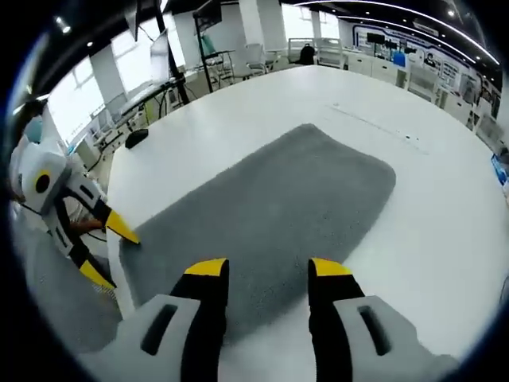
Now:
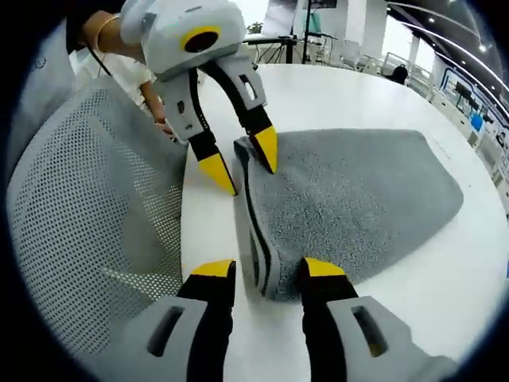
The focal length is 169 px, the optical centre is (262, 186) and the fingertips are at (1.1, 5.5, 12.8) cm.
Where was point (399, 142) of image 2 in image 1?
[282, 153]
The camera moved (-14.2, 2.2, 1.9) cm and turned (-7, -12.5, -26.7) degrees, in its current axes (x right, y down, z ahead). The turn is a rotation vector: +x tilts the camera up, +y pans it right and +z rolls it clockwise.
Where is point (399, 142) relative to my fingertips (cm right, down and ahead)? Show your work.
In image 1: (282, 153)
Lens distortion: too large to triangulate
Depth by eye ≈ 20.3 cm
Right of the camera ≈ 22.8 cm
Down from the camera ≈ -7.4 cm
From the fingertips = (right, down, depth) - fingertips = (22.8, -7.4, 20.3) - (1.1, 5.5, 12.8) = (21.7, -12.9, 7.5) cm
Would the fingertips close on that exact spot? no
